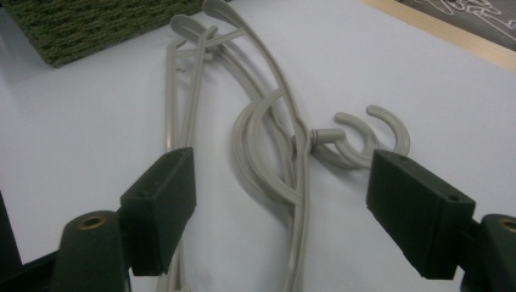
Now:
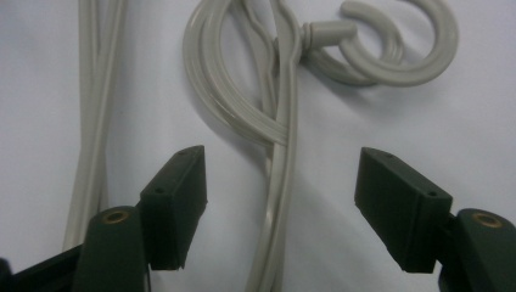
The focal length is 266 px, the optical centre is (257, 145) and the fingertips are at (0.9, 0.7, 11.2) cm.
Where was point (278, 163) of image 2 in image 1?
[298, 219]
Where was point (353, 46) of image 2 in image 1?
[343, 145]
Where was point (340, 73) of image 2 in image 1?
[336, 160]
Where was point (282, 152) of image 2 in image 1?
[301, 211]
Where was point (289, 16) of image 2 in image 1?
[302, 123]
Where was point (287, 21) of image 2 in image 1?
[301, 126]
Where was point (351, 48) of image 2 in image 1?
[342, 145]
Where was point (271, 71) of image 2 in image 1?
[291, 157]
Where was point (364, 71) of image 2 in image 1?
[351, 160]
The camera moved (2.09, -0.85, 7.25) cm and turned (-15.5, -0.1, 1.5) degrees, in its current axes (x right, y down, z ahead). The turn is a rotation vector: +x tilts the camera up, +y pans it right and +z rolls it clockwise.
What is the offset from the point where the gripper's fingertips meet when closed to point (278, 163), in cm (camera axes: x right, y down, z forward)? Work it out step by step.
Match in image 1: (298, 219)
Lens distortion: small
Corrected for the turn = (298, 219) rotated by (15.5, 0.1, -1.5) degrees = (298, 144)
Shift in x = 298 - 278 = 20 px
Pixels from centre = 298 - 257 = 41 px
Depth = (focal length * move right - pixels from centre * move ahead) / shift = (266 * 2.09 - 41 * 7.25) / 20 = (555.94 - 297.25) / 20 = 258.69 / 20 = 12.9 cm
Right of the camera = (x - centre x) * depth / focal length = (278 - 257) * 12.9 / 266 = 1.0 cm
Down from the camera = (y - centre y) * depth / focal length = (163 - 145) * 12.9 / 266 = 0.9 cm
From the fingertips = (right, down, depth) - fingertips = (1.0, 0.9, 12.9) - (0.9, 0.7, 11.2) = (0.1, 0.2, 1.7) cm
Would the fingertips close on that exact spot? no
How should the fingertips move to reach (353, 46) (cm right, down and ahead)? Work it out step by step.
Match in image 1: (343, 145)
Lens distortion: small
Corrected for the turn = (343, 145) rotated by (15.5, 0.1, -1.5) degrees = (346, 69)
Shift in y = 69 - 46 = 23 px
Pixels from centre = 69 - 145 = -76 px
Depth = (focal length * move down - pixels from centre * move ahead) / shift = (266 * (-0.85) - (-76) * 7.25) / 23 = (-226.1 - (-551)) / 23 = 324.9 / 23 = 14.1 cm
Right of the camera = (x - centre x) * depth / focal length = (353 - 257) * 14.1 / 266 = 5.1 cm
Down from the camera = (y - centre y) * depth / focal length = (46 - 145) * 14.1 / 266 = -5.2 cm
From the fingertips = (right, down, depth) - fingertips = (5.1, -5.2, 14.1) - (0.9, 0.7, 11.2) = (4.2, -5.9, 2.9) cm
Would the fingertips close on that exact spot? no
